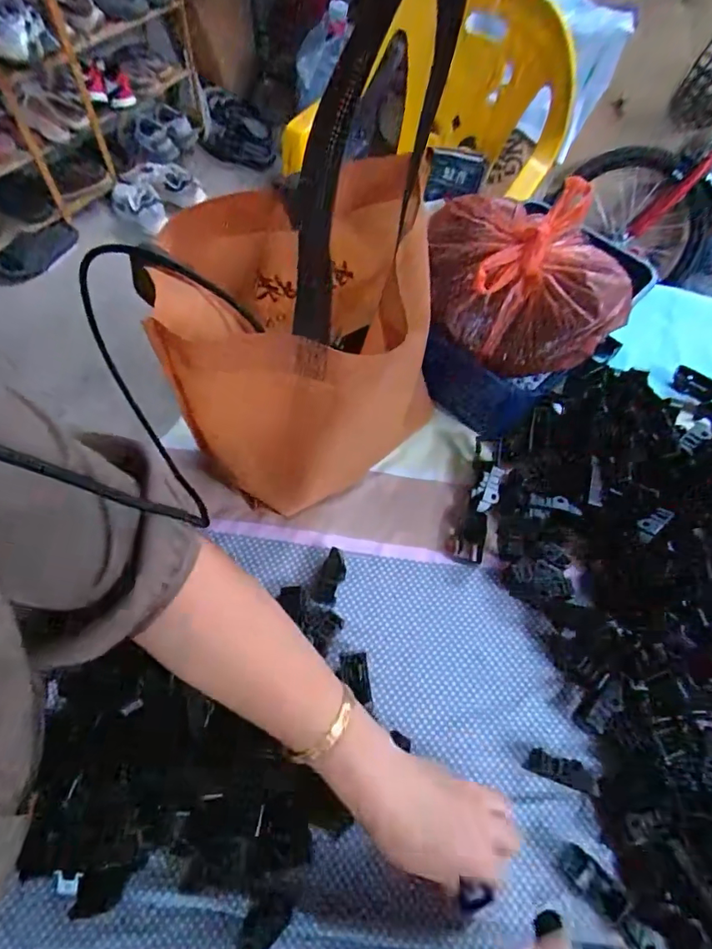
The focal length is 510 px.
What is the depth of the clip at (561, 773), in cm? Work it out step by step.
Opposite edges: (527, 756), (599, 785)
Physical size: about 6.0 cm
Apparent size = sqrt((599 - 527)^2 + (785 - 756)^2) = 78 px
Depth = focal length * physical size / apparent size = 510 * 6.0 / 78 = 39.2 cm
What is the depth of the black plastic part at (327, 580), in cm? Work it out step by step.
Opposite edges: (339, 550), (317, 603)
Physical size: about 5.2 cm
Apparent size = sqrt((339 - 317)^2 + (603 - 550)^2) = 57 px
Depth = focal length * physical size / apparent size = 510 * 5.2 / 57 = 46.5 cm
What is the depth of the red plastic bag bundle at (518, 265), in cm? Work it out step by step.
Opposite edges: (430, 284), (631, 284)
Physical size: about 18.3 cm
Apparent size = 631 - 430 = 201 px
Depth = focal length * physical size / apparent size = 510 * 18.3 / 201 = 46.4 cm
